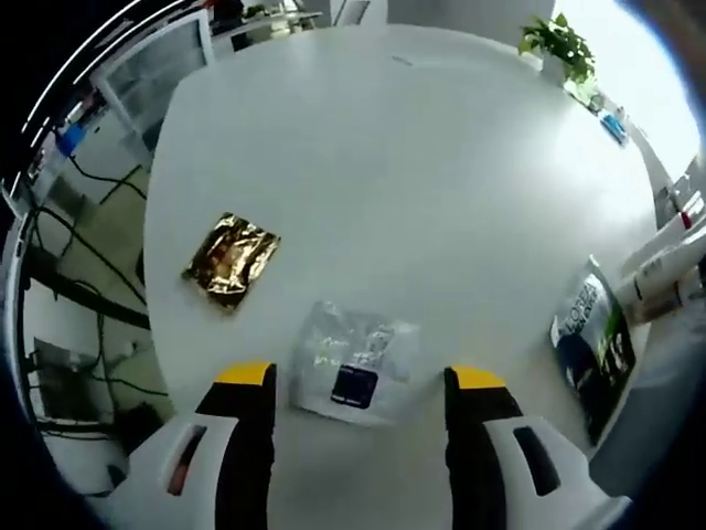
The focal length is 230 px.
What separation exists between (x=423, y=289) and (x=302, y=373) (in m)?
0.086

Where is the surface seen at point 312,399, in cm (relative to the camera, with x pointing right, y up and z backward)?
(-2.5, -7.5, -11.3)

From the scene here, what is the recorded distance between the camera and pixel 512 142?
0.203 metres

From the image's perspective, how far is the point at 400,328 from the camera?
12.9 centimetres

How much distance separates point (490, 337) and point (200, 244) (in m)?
0.216

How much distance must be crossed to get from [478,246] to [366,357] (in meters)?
0.105

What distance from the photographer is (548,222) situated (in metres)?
0.159

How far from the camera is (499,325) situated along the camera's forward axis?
12.7cm

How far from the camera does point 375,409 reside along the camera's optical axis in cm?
11.1

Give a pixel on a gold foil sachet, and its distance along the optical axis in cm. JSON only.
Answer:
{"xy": [232, 256], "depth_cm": 14.6}

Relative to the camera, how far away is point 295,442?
0.336 ft

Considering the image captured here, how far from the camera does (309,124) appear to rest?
207 mm

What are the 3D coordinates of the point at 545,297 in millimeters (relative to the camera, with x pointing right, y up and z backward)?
(141, -24, -133)

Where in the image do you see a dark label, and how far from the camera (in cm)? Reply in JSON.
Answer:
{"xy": [354, 388], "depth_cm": 11.5}

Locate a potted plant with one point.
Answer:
(560,46)

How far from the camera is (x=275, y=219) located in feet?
0.522

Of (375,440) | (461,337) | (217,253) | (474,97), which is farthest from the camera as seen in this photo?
(474,97)

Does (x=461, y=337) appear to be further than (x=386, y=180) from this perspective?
No

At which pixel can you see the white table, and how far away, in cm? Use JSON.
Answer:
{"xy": [397, 166], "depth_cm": 17.9}

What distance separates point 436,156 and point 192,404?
0.274 m

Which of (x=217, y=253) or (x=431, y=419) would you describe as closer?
(x=431, y=419)
